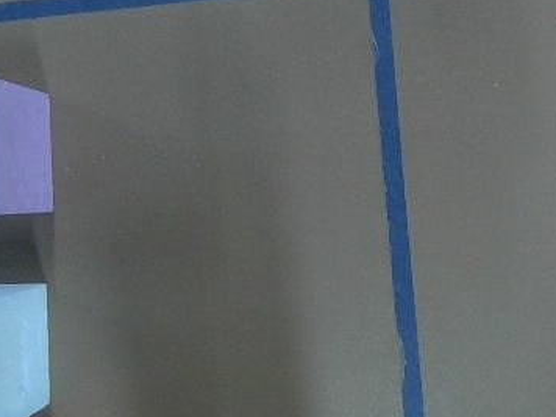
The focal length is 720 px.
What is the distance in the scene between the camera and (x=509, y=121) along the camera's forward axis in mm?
348

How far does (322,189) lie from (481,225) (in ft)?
0.27

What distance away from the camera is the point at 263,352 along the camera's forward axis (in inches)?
14.44

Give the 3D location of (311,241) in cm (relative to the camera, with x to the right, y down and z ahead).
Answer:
(1.7, 1.6, 36.2)

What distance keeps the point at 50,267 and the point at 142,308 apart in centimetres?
5.3

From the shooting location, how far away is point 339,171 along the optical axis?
35.9 cm

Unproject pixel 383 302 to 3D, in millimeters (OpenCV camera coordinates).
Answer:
(53, 47, 358)

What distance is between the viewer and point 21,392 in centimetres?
35.0

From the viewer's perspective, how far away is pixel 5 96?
1.087 ft

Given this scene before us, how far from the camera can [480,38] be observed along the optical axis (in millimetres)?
348

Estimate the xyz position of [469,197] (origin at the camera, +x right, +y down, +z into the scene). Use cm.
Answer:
(9.5, -0.5, 35.2)

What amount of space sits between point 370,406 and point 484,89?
0.17m

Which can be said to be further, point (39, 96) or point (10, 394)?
point (39, 96)

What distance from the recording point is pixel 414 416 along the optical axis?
0.36 m

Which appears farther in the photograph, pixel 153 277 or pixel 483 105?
pixel 153 277

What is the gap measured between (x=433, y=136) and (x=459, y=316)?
90mm

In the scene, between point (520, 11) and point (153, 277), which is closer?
point (520, 11)

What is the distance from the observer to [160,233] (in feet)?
1.22

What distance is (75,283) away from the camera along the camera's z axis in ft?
1.24

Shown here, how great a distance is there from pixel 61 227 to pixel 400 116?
18.2cm
